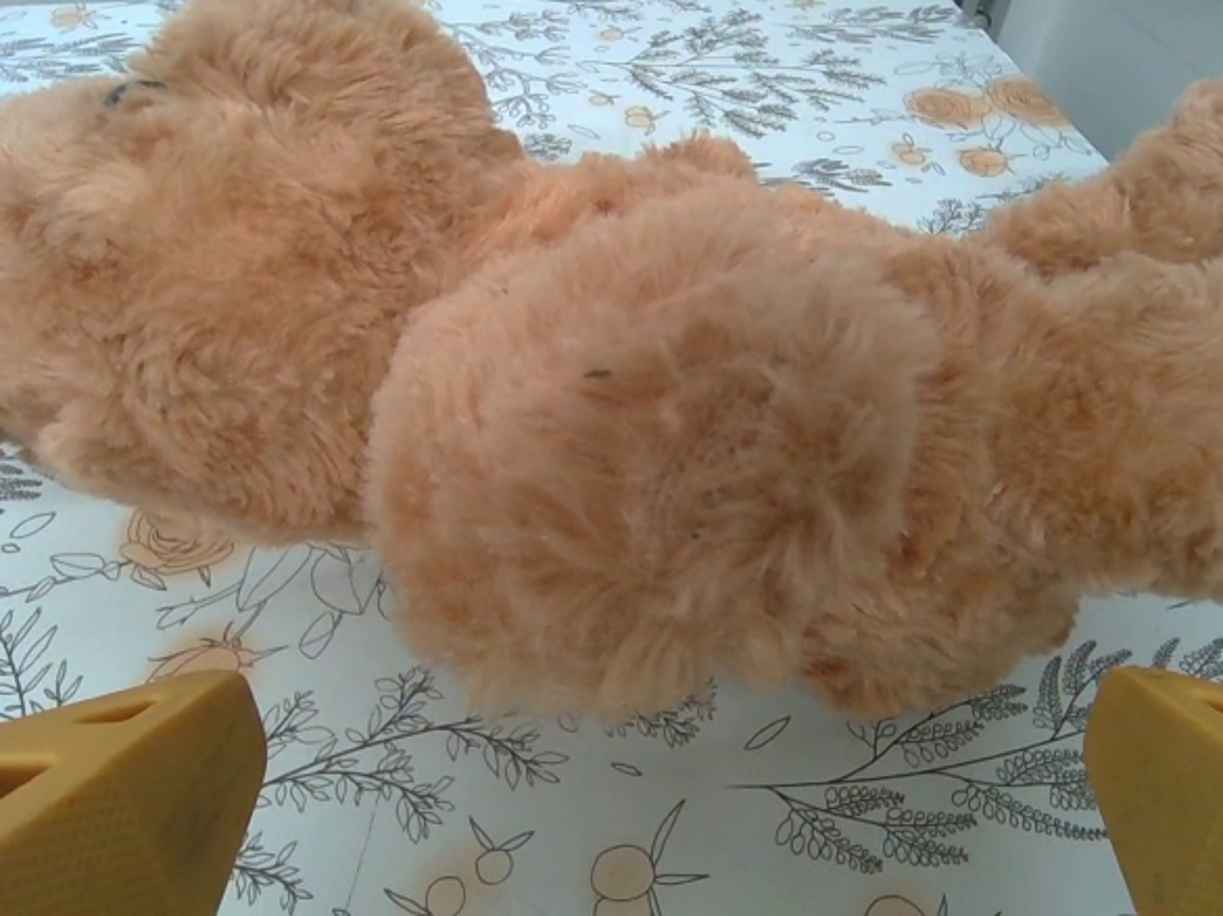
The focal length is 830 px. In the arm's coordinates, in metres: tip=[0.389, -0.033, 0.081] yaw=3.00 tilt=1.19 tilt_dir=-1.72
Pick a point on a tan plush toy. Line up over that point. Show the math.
Tan plush toy: pixel (627, 372)
Spot straight below the gripper: (675, 713)
Offset right in the image ≈ -0.005 m
Offset up in the image ≈ 0.004 m
Image right, in the arm's axes = (cos(yaw), sin(yaw)) = (cos(3.00), sin(3.00)) = (-0.990, 0.141)
Image up, in the arm's axes = (-sin(yaw), cos(yaw)) = (-0.141, -0.990)
Move = offset right · image right + offset up · image up = -0.005 · (-0.990, 0.141) + 0.004 · (-0.141, -0.990) = (0.004, -0.005) m
Target = tip + move = (0.389, -0.033) + (0.004, -0.005) = (0.393, -0.038) m
Length of the move = √(0.004² + (-0.005)²) = 0.006 m
Lined up before moving (within 0.02 m)? 0.006 < 0.02, so yes
